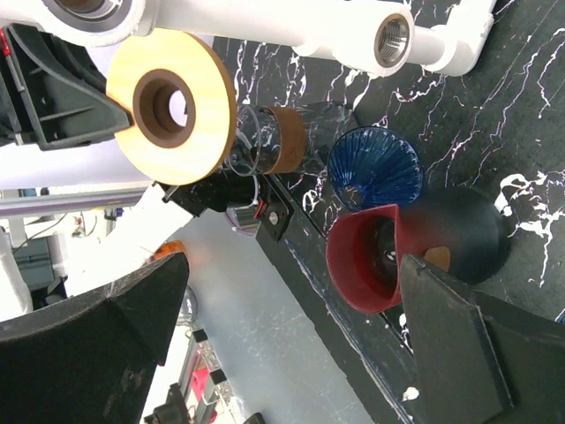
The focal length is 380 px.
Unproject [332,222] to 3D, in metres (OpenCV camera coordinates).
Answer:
(0.064, 0.013, 0.485)

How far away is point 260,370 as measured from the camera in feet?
2.305

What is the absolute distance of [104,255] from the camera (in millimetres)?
547

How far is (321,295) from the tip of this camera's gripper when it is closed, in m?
0.387

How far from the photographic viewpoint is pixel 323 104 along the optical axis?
1.434 feet

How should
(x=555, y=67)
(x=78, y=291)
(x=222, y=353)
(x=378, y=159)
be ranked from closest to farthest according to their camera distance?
(x=555, y=67), (x=378, y=159), (x=78, y=291), (x=222, y=353)

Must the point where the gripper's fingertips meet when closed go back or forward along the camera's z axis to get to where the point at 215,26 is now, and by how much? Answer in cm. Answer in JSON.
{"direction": "forward", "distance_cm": 3.1}

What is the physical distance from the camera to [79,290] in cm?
54.7

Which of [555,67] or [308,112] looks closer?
[555,67]

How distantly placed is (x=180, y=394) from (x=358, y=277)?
0.946 m

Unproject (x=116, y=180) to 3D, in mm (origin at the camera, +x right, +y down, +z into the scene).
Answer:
(-364, -69, 867)

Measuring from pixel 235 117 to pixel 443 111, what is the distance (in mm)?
189

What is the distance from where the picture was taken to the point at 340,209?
1.547 ft

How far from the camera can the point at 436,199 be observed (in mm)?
310

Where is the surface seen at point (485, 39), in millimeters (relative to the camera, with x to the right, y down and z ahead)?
(160, -136, 290)

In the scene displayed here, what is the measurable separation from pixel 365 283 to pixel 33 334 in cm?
25.2

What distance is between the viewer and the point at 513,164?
29.3cm

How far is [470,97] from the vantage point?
1.040 ft

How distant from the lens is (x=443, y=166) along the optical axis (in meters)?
0.345

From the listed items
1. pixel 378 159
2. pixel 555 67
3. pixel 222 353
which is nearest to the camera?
pixel 555 67

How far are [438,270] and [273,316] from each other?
1.805 feet

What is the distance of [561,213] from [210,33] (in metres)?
0.269

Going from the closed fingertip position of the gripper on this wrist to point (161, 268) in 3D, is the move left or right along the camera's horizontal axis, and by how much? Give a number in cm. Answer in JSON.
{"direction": "left", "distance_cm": 4.2}

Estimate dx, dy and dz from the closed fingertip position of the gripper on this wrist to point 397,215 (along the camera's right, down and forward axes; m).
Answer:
(0.072, -0.017, 0.095)

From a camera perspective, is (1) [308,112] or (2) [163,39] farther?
(1) [308,112]

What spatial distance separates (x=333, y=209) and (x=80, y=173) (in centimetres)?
58.9

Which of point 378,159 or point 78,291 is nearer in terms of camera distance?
point 378,159
